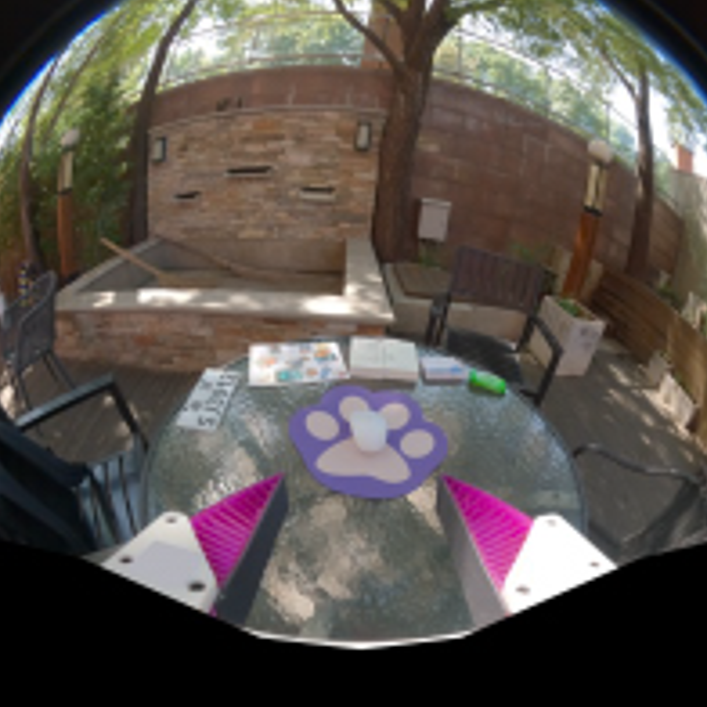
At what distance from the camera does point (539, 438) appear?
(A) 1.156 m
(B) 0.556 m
B
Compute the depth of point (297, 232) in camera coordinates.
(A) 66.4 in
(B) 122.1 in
B
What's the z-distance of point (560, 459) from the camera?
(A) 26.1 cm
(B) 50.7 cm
B
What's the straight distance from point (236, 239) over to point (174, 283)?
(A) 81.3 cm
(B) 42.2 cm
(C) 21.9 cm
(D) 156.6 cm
A
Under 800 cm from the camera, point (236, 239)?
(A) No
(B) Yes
B
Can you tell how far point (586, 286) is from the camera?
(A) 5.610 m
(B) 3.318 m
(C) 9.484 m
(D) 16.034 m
B
